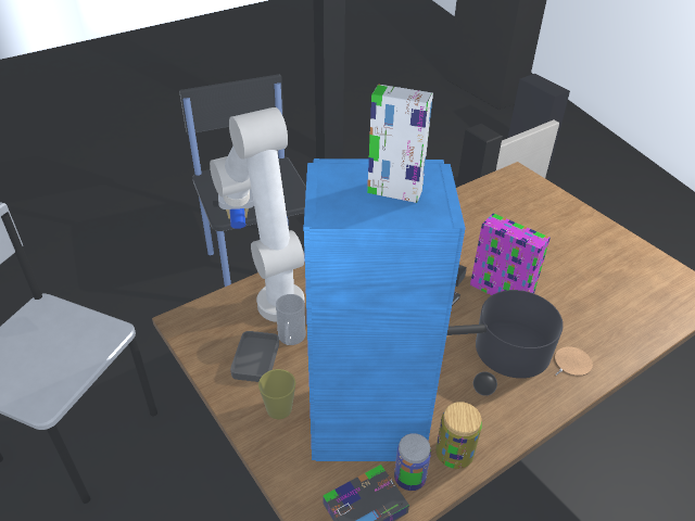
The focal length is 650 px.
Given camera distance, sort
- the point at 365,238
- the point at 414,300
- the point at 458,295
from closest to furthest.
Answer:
the point at 365,238, the point at 414,300, the point at 458,295

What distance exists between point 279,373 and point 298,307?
22.8 centimetres

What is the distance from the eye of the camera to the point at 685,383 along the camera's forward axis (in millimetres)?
2602

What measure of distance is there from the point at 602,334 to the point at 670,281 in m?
0.336

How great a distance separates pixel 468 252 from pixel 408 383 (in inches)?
31.70

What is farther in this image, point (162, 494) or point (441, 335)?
point (162, 494)

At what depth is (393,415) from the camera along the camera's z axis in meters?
1.324

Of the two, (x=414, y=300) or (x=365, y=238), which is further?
(x=414, y=300)

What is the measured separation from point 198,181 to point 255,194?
1327 millimetres

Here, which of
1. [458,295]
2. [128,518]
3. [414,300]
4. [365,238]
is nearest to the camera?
[365,238]

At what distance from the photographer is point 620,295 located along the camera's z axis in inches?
72.66

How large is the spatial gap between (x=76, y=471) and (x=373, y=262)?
1516 mm

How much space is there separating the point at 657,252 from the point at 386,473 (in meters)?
1.164

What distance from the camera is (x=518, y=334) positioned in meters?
1.721

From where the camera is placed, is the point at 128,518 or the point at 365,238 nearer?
the point at 365,238

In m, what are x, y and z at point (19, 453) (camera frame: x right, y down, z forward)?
(-1.167, 0.685, 2.317)

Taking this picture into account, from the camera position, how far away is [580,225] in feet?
6.848

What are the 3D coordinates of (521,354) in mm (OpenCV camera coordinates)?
(416, 224, 1556)

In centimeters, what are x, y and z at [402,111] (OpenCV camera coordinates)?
(8.1, -22.0, 96.1)

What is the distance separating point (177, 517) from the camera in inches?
84.61

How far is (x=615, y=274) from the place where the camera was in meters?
1.914

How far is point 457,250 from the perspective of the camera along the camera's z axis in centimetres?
104.0

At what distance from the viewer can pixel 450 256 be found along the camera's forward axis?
104.4 cm
